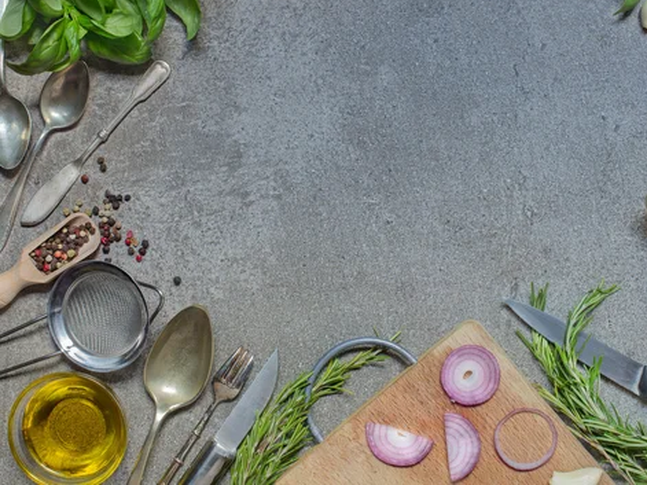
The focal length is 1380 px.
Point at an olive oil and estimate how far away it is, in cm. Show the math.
Pixel: (73, 427)
Endpoints: (30, 399), (118, 459)
Size in the image = sqrt((118 - 30)^2 + (459 - 399)^2) = 107 px
Actual size ≈ 7.5 cm
Distance = focal length * actual size / size in the image = 1380 * 7.5 / 107 = 96.7 cm
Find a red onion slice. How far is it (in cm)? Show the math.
Pixel: (397, 445)
Endpoints: (367, 436), (426, 454)
Size in the image = sqrt((426 - 367)^2 + (454 - 436)^2) = 62 px
Actual size ≈ 4.0 cm
Distance = focal length * actual size / size in the image = 1380 * 4.0 / 62 = 89.0 cm
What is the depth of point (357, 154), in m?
1.01
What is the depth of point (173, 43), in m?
1.02
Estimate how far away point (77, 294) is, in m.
0.98
